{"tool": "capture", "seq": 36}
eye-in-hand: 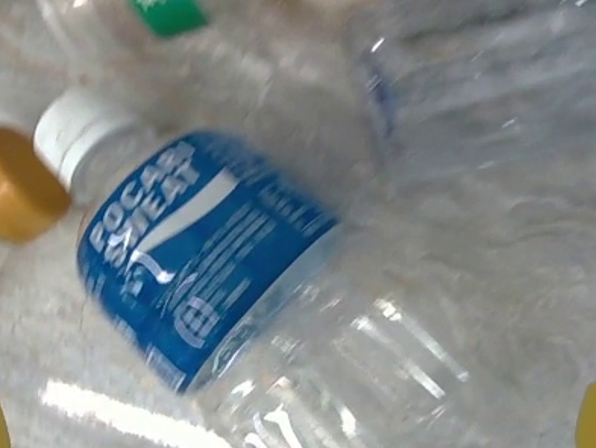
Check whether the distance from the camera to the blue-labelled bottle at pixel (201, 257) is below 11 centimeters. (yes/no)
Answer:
no
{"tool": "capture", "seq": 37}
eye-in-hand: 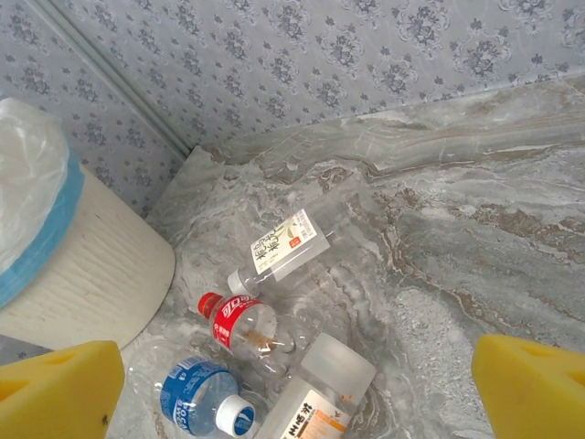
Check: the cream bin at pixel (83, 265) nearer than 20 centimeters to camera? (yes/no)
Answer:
no
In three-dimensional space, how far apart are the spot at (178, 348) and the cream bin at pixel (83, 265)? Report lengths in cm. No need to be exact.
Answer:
16 centimeters
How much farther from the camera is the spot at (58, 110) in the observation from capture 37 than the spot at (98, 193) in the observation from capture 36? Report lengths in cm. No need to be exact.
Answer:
51 centimeters
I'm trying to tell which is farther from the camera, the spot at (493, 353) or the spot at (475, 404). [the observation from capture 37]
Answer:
the spot at (475, 404)
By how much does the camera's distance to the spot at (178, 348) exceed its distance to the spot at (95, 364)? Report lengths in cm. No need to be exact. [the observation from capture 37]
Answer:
38 centimeters
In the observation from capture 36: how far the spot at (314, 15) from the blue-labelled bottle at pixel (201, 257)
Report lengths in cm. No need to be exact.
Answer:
10 centimeters
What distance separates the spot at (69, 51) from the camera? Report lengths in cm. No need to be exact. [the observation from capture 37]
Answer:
69 centimeters
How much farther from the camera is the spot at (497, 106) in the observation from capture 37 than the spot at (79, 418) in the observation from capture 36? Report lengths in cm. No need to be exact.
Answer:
22 centimeters
